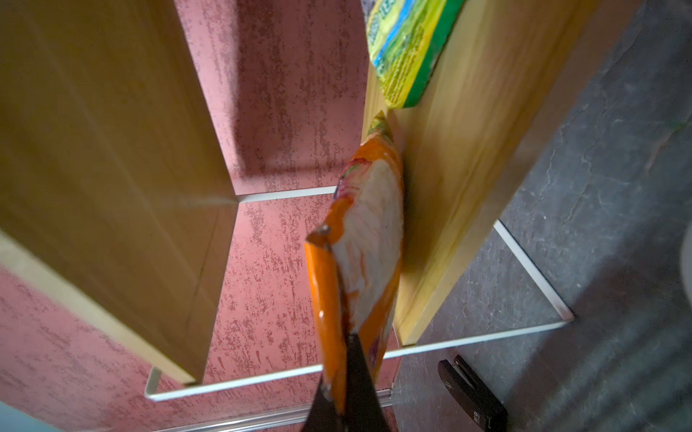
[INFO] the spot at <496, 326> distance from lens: 0.315 m
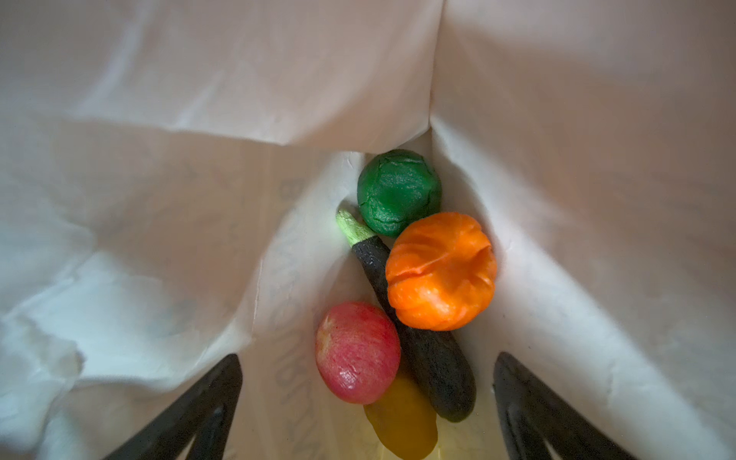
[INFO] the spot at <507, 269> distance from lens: 0.158 m
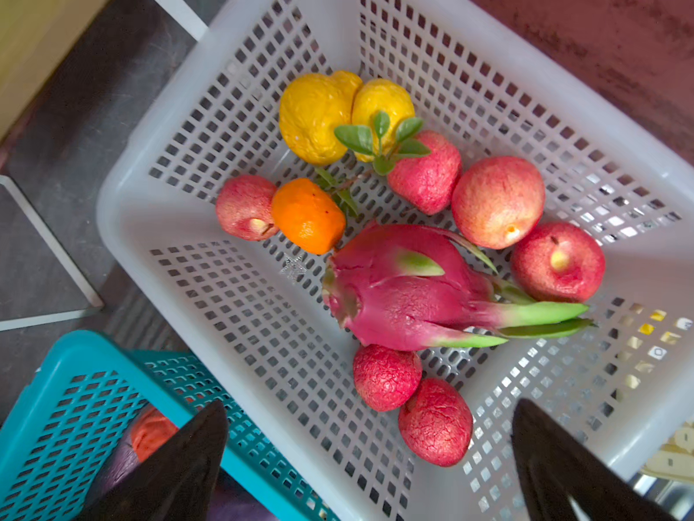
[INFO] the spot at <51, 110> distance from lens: 0.371 m
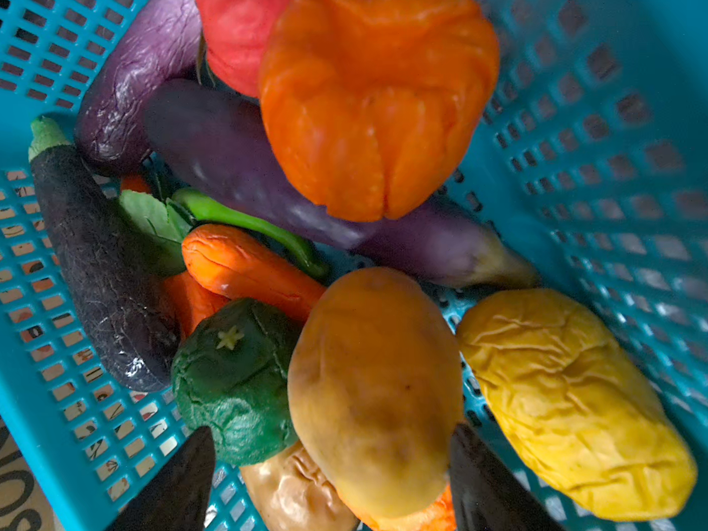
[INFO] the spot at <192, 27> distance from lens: 0.160 m
